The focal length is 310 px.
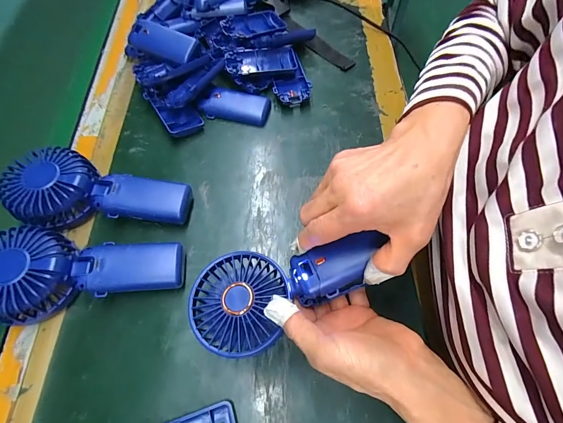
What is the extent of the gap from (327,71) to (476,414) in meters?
0.422

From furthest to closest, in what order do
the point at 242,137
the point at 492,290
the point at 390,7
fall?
the point at 390,7 → the point at 242,137 → the point at 492,290

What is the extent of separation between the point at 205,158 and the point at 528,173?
310mm

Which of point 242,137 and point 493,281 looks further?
point 242,137

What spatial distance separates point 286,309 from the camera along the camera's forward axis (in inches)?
9.06

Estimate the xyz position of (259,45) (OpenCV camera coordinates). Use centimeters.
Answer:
(-3.0, -22.7, 42.9)

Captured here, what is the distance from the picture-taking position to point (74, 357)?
280 mm

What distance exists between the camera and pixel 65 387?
0.269m

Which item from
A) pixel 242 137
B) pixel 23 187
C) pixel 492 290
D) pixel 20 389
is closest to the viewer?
pixel 492 290

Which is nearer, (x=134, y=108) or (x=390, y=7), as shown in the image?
(x=134, y=108)

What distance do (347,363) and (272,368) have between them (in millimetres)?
105

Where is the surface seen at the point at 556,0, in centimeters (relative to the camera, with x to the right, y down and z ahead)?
(19.6, -15.1, 22.4)

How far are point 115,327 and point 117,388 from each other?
0.051 metres

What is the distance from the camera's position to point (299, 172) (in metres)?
0.375

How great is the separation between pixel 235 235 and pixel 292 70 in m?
0.240

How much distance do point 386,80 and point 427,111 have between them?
23.6cm

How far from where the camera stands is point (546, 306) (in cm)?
16.9

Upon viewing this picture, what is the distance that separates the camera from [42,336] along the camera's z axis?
0.943ft

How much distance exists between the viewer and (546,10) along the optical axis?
0.764 feet

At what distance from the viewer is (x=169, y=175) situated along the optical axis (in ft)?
1.204

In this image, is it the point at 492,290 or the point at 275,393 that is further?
the point at 275,393

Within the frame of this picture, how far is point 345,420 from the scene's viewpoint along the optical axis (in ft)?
0.868

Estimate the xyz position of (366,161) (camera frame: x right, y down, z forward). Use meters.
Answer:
(0.061, -0.036, 0.224)
